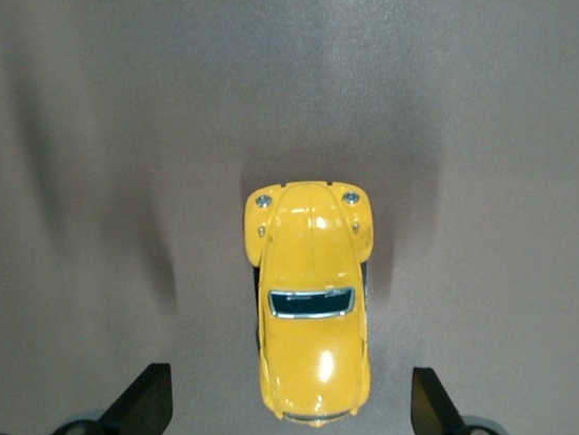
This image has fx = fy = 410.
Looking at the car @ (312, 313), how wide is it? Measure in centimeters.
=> I'd estimate 3.9 cm.
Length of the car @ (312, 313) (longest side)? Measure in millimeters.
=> Roughly 90 mm at its longest.
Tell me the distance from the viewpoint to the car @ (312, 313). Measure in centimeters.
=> It's roughly 14.0 cm from the lens.
